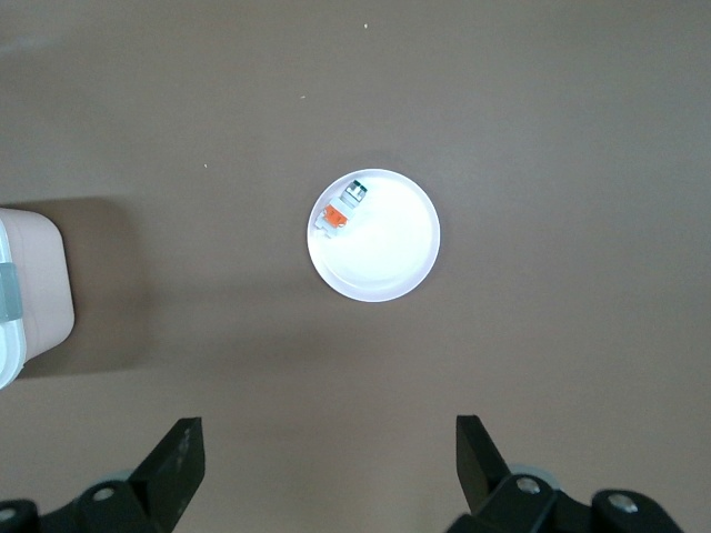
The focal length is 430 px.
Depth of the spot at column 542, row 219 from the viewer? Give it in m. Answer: Approximately 0.608 metres
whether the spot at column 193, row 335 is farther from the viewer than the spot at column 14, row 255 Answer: Yes
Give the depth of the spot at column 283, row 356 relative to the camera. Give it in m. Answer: Approximately 0.635 metres
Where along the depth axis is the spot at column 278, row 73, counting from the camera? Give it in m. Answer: Approximately 0.592 metres
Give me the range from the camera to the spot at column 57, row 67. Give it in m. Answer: Approximately 0.595 metres
